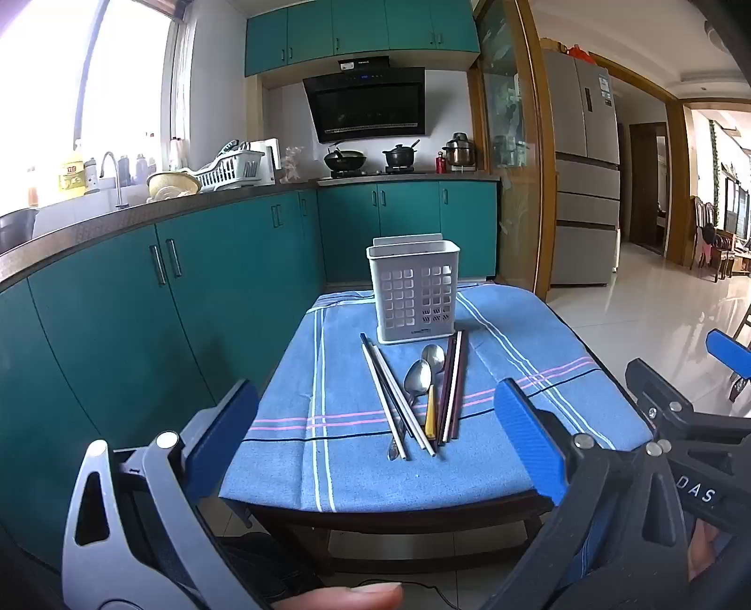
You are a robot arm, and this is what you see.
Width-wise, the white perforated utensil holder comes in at 5 inches.
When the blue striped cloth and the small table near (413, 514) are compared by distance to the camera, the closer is the small table.
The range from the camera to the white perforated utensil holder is 18 inches.
